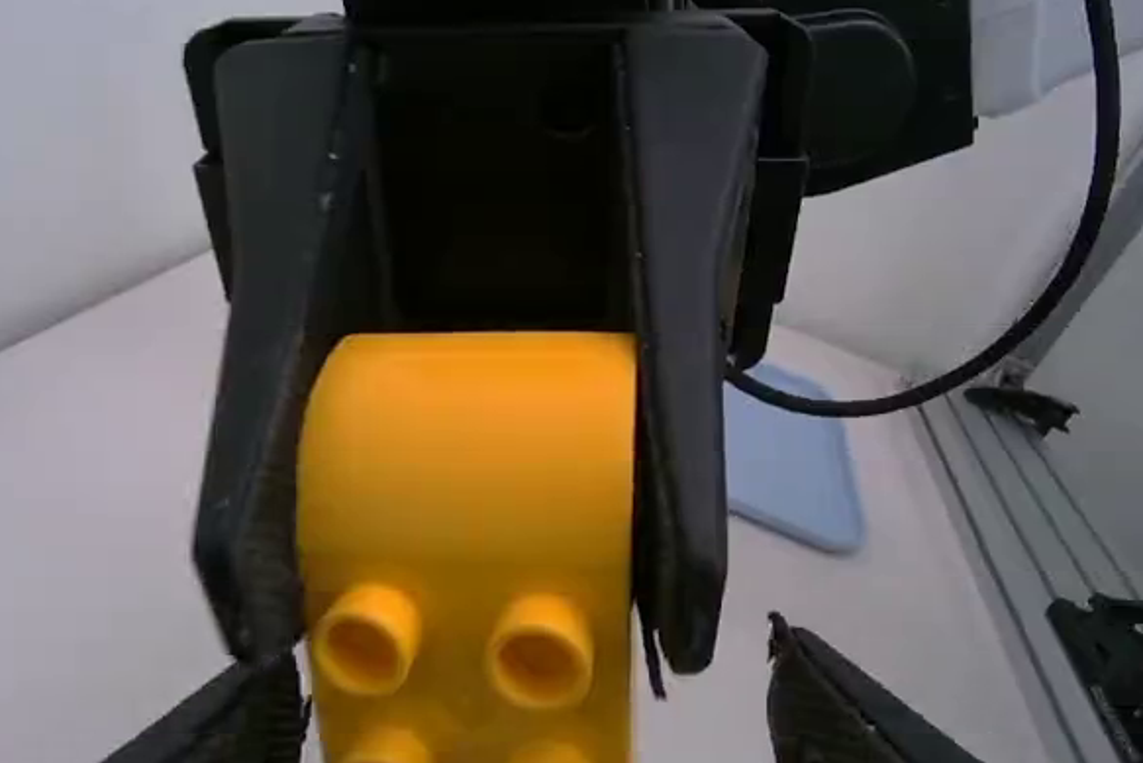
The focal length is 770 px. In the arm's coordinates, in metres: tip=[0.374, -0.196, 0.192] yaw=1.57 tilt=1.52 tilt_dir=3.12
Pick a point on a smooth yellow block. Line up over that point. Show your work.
Smooth yellow block: pixel (469, 475)
Spot straight below the gripper: (536, 673)
Error right in the image: about -0.015 m
Error up in the image: about -0.011 m (measured parallel to the ground, though from here the point appears above the landing spot)
Image right, in the arm's axes = (cos(yaw), sin(yaw)) = (cos(1.57), sin(1.57)) = (0.001, 1.000)
Image up, in the arm's axes = (-sin(yaw), cos(yaw)) = (-1.000, 0.001)
Move = error right * image right + error up * image up = -0.015 * (0.001, 1.000) + (-0.011) * (-1.000, 0.001) = (0.011, -0.015) m
New position = tip + move = (0.374, -0.196) + (0.011, -0.015) = (0.385, -0.211) m
Length of the move = sqrt(0.011^2 + (-0.015)^2) = 0.019 m
Lined up before the move (within 0.02 m)? 0.019 < 0.02, so yes
